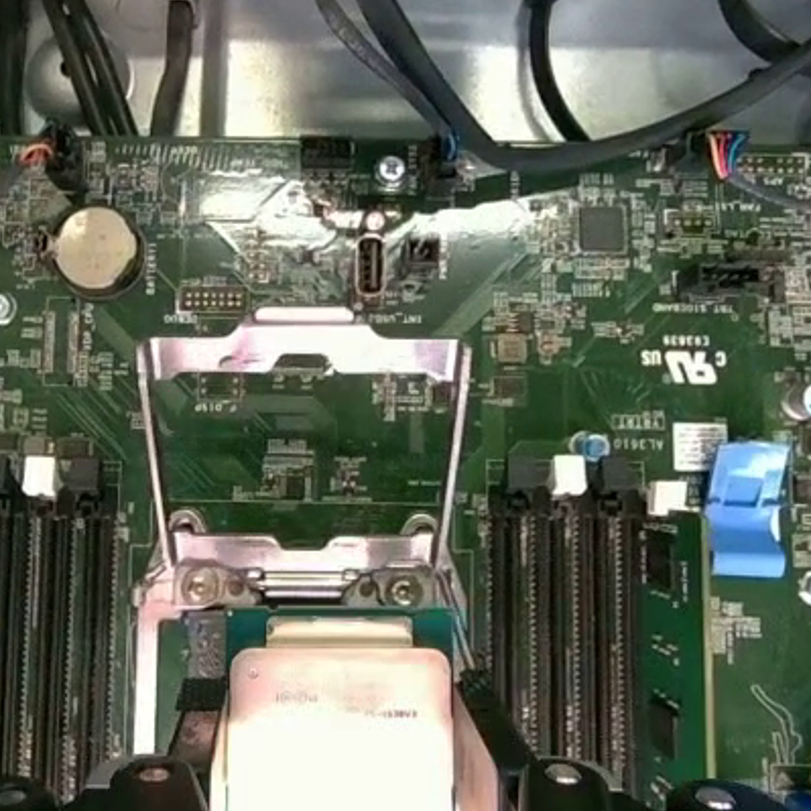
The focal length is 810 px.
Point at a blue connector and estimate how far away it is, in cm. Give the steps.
Location: (746, 484)
Edge pixels: (743, 575), (748, 441)
Apparent size = sqrt((748 - 743)**2 + (575 - 441)**2) = 134 px
Real size ~ 3.0 cm
Distance from the camera = focal length * real size / apparent size = 810 * 3.0 / 134 = 18.1 cm
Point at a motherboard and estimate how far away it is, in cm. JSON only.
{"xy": [529, 503], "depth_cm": 17.6}
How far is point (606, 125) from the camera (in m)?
0.213
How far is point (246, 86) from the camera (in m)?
0.216
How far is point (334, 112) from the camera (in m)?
0.215
